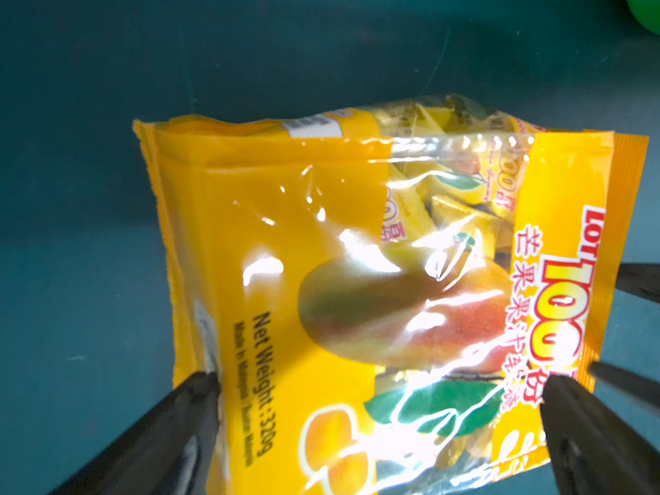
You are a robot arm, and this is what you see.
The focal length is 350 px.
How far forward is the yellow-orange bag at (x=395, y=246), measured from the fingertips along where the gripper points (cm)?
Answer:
The yellow-orange bag at (x=395, y=246): 1.8 centimeters.
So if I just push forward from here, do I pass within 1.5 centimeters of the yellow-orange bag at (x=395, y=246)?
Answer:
No
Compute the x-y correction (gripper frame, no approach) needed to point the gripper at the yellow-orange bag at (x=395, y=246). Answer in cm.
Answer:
Shift 0.4 centimeters right and 3.4 centimeters up.
